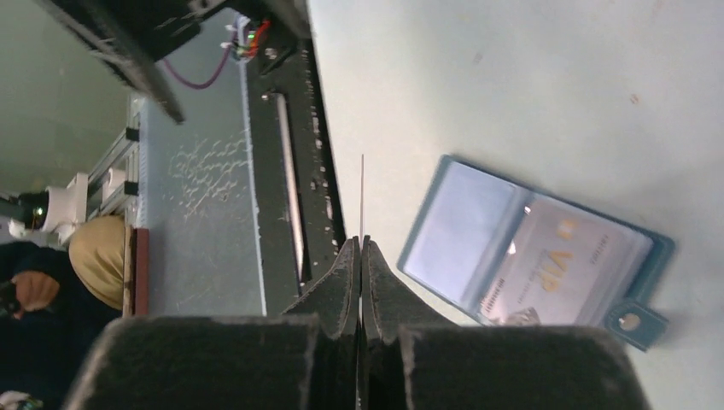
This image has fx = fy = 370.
Input: The point at (49, 333) is further than the point at (545, 295) by how much? In centimeters, please. Format: JSON
Output: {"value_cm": 57.2}
Input: nearer the camera? the point at (414, 211) or the point at (517, 334)
Format: JSON
Output: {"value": "point at (517, 334)"}
Input: Is the point at (66, 283) more than 160 cm from where the picture was taken? Format: JSON
Output: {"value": false}
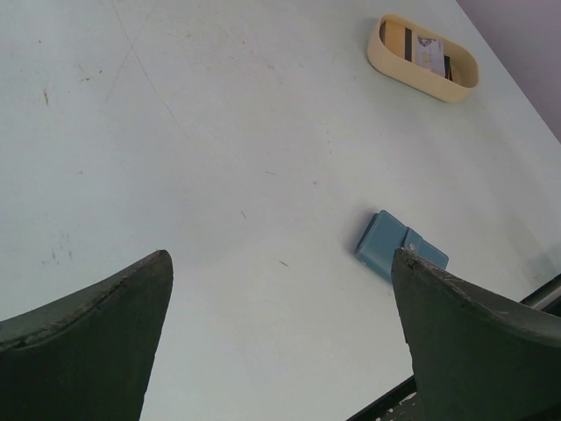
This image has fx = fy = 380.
Input: The point at (532, 31) is further than the point at (200, 109) by how much? In centimeters, please. Format: JSON
Output: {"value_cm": 26.3}
Input: nearer the camera? the point at (551, 169) or the point at (294, 132)
Format: JSON
Output: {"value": "point at (294, 132)"}
Input: Is the point at (546, 214) more than 100 cm from where the picture was taken? Format: JSON
Output: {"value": false}
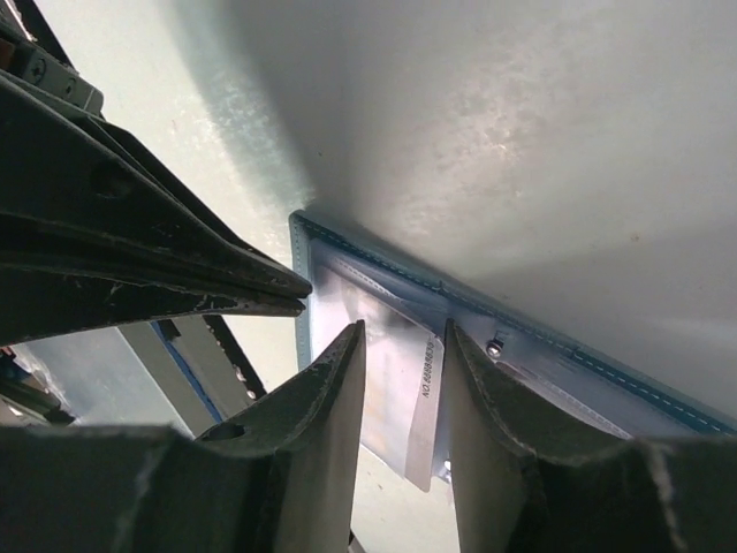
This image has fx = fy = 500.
Input: nearer the camera? the point at (298, 279) or the point at (33, 324)
Format: JSON
Output: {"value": "point at (33, 324)"}
Input: Is the point at (676, 189) more than 5 cm from where the picture was taken? Format: JSON
Output: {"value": true}
